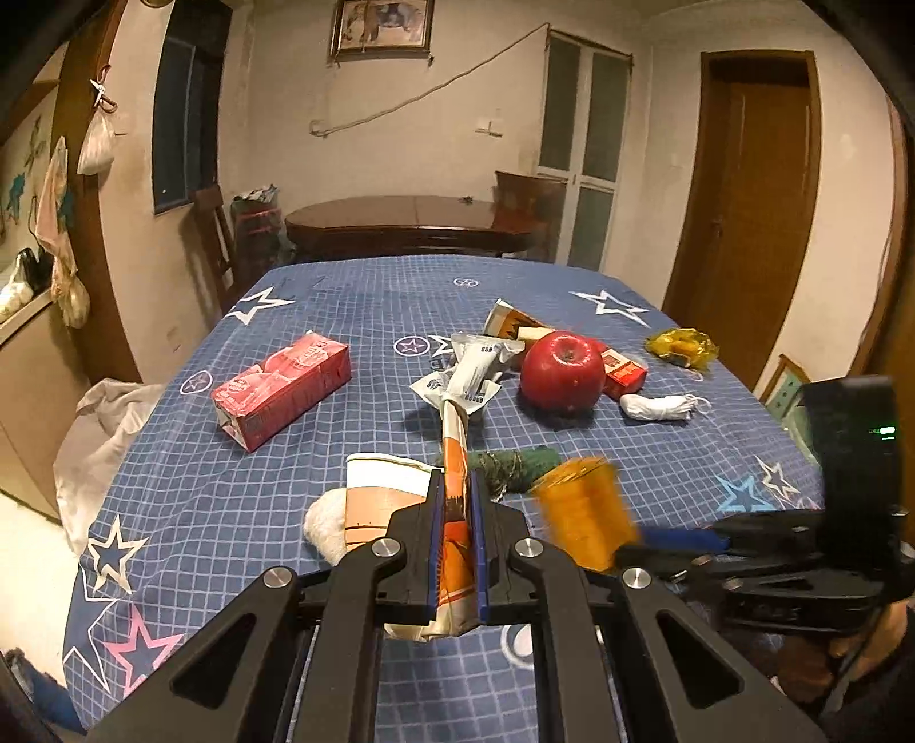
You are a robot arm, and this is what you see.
Input: Is it false that the red carton near 271,393 sits left of the photo's centre?
a) yes
b) no
Output: b
Input: Should a person facing the camera turn left to look at the red carton near 271,393?
a) yes
b) no
Output: b
